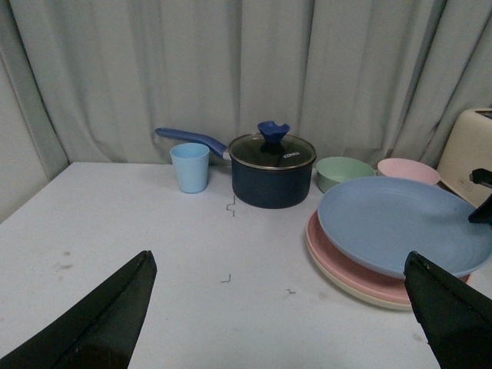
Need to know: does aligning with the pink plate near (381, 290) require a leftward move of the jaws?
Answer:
No
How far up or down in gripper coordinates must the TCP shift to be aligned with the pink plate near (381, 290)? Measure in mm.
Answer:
228 down
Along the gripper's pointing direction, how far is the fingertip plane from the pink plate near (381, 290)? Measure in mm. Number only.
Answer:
187
